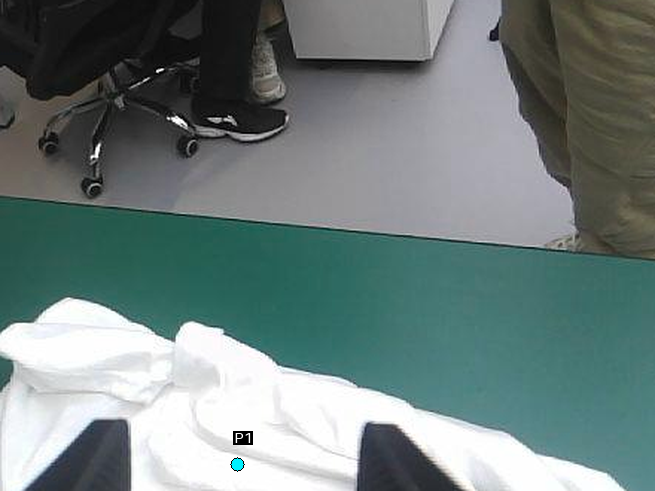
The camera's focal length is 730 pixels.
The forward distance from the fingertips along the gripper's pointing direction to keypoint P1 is 34.9 cm.
